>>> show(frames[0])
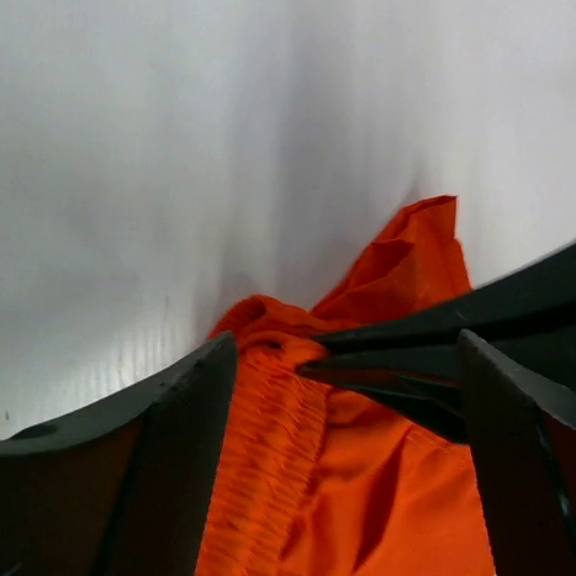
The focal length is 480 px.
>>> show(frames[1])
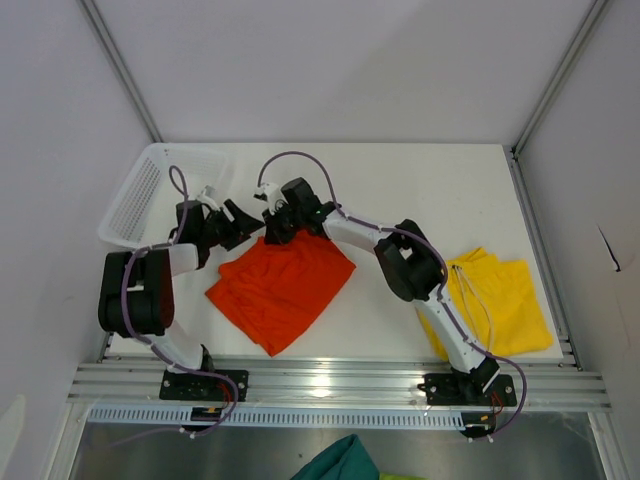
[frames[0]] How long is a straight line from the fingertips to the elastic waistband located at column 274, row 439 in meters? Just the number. 0.066
